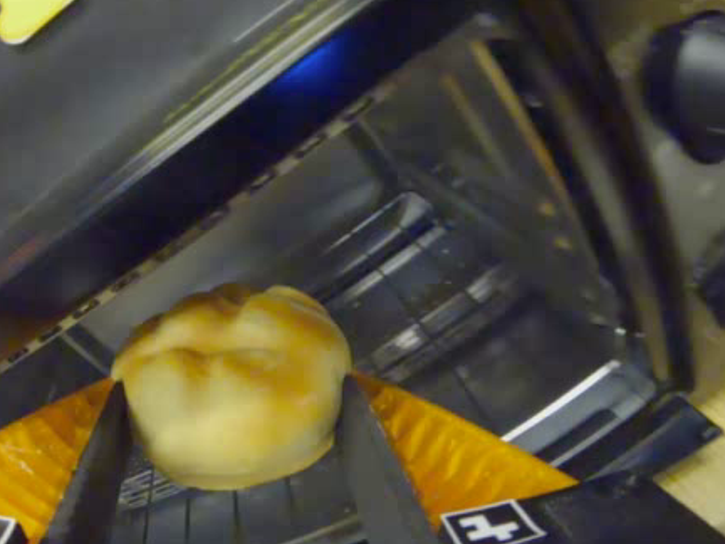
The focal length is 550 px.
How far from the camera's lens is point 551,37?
0.092 m

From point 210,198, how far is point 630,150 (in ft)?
0.317

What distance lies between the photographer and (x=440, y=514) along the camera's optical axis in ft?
0.285

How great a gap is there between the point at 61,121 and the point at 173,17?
0.610 ft

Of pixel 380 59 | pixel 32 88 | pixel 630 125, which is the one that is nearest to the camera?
pixel 380 59

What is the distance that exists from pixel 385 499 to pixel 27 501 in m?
0.067

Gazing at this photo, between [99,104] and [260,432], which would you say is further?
[99,104]

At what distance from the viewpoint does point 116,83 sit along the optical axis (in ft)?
1.641

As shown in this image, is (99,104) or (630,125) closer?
(630,125)

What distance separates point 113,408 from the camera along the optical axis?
120mm

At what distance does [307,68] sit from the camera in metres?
0.083

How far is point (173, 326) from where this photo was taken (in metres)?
0.139

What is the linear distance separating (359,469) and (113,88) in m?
0.544

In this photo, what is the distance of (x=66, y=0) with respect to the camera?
1.459 feet

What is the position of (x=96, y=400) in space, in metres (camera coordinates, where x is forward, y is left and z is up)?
(0.124, 0.066, -0.041)

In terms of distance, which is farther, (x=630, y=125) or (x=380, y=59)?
(x=630, y=125)

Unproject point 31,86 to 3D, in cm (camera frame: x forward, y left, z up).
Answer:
(47.5, 36.3, 22.7)

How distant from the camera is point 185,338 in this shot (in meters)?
0.136

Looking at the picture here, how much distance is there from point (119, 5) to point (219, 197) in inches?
20.88

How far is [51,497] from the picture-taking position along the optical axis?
8.1cm

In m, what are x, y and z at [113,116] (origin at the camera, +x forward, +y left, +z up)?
(0.516, 0.270, 0.190)

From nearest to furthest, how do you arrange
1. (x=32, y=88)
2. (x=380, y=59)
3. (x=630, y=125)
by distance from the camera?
(x=380, y=59), (x=630, y=125), (x=32, y=88)

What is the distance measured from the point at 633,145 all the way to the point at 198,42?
517mm
